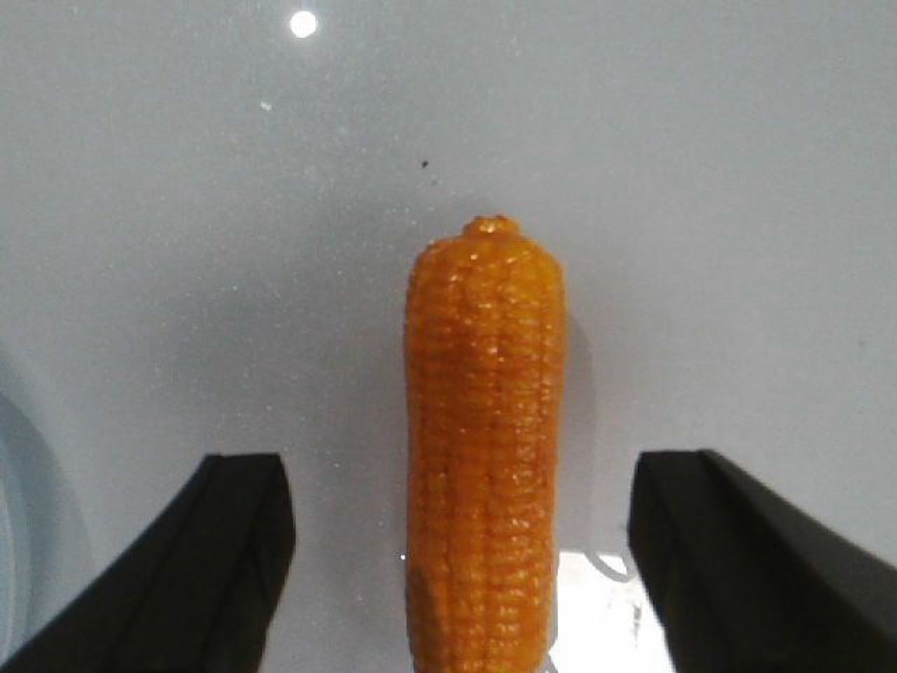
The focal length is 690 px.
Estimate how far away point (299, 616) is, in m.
0.21
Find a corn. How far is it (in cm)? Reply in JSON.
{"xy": [484, 309], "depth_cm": 17.2}
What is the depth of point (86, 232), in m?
0.23
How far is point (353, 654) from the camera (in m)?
0.21
